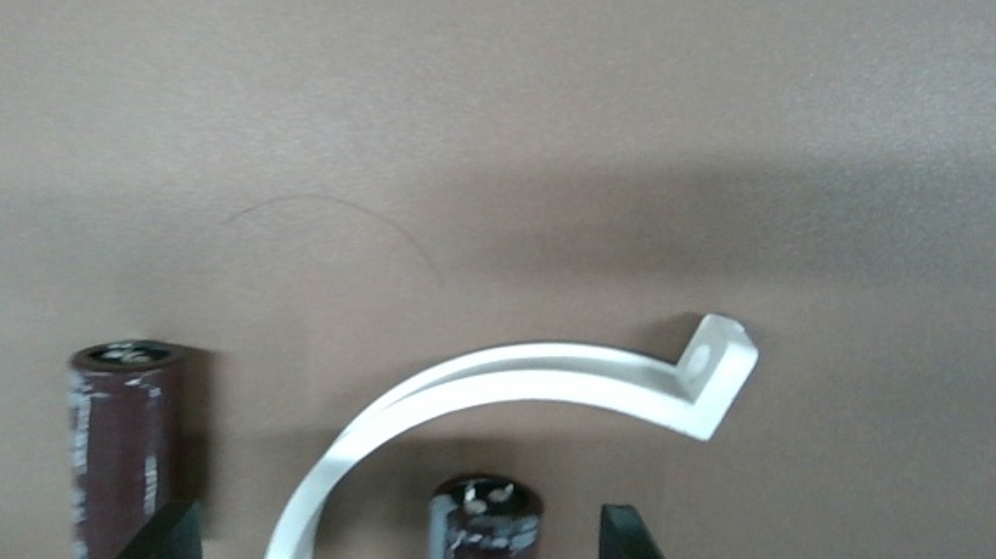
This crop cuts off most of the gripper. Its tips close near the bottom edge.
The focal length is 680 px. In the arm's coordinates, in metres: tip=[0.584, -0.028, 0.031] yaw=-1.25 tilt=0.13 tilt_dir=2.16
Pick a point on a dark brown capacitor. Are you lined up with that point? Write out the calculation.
Dark brown capacitor: pixel (484, 517)
Spot straight below the gripper: (422, 480)
Offset right in the image ≈ 0.019 m
Offset up in the image ≈ 0.001 m
Image right, in the arm's axes = (cos(yaw), sin(yaw)) = (cos(-1.25), sin(-1.25)) = (0.315, -0.949)
Image up, in the arm's axes = (-sin(yaw), cos(yaw)) = (0.949, 0.315)
Move = offset right * image right + offset up * image up = 0.019 * (0.315, -0.949) + 0.001 * (0.949, 0.315) = (0.007, -0.018) m
Goal = tip + move = (0.584, -0.028) + (0.007, -0.018) = (0.591, -0.046) m
Length of the move = sqrt(0.007^2 + (-0.018)^2) = 0.019 m
Lined up (within 0.02 m)? 0.019 < 0.02, so yes
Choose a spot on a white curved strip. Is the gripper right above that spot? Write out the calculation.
White curved strip: pixel (687, 395)
Spot straight below the gripper: (422, 480)
Offset right in the image ≈ 0.069 m
Offset up in the image ≈ 0.034 m
Image right, in the arm's axes = (cos(yaw), sin(yaw)) = (cos(-1.25), sin(-1.25)) = (0.315, -0.949)
Image up, in the arm's axes = (-sin(yaw), cos(yaw)) = (0.949, 0.315)
Move = offset right * image right + offset up * image up = 0.069 * (0.315, -0.949) + 0.034 * (0.949, 0.315) = (0.054, -0.055) m
Goal = tip + move = (0.584, -0.028) + (0.054, -0.055) = (0.638, -0.083) m
Length of the move = sqrt(0.054^2 + (-0.055)^2) = 0.077 m
Lined up (within 0.02 m)? 0.077 >= 0.02, so no
